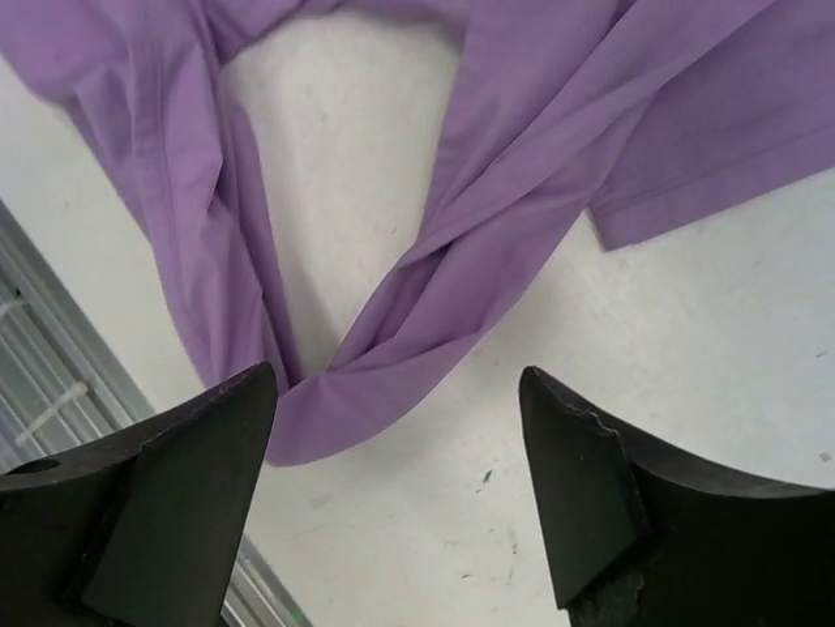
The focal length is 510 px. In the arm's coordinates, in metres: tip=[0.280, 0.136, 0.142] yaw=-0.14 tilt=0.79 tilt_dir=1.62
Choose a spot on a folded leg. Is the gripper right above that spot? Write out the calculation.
Folded leg: pixel (431, 328)
Spot straight below the gripper: (439, 335)
Error right in the picture ≈ -0.005 m
Error up in the picture ≈ 0.003 m
Picture right, in the arm's axes = (cos(yaw), sin(yaw)) = (cos(-0.14), sin(-0.14)) = (0.990, -0.140)
Picture up, in the arm's axes = (-sin(yaw), cos(yaw)) = (0.140, 0.990)
Move = error right * picture right + error up * picture up = -0.005 * (0.990, -0.140) + 0.003 * (0.140, 0.990) = (-0.005, 0.004) m
New position = tip + move = (0.280, 0.136) + (-0.005, 0.004) = (0.275, 0.140) m
Distance to move = sqrt((-0.005)^2 + 0.004^2) = 0.006 m
Lined up (within 0.02 m)? 0.006 < 0.02, so yes
